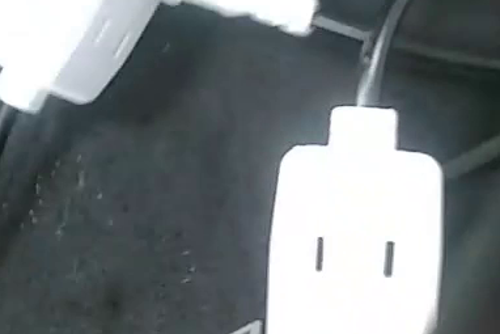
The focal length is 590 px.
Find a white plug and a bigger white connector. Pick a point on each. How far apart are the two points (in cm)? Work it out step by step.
White plug: at (355, 242), depth ~ 11.2 cm
Bigger white connector: at (67, 8), depth ~ 12.9 cm
Gap across the image ~ 7.9 cm
Depth gap = 12.9 - 11.2 = 1.7 cm
Distance = sqrt(gap across the image**2 + depth gap**2) = sqrt(7.9**2 + 1.7**2) = 8.1 cm
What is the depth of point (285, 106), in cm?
14.9
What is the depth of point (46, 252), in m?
0.155
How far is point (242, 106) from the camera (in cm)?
15.0
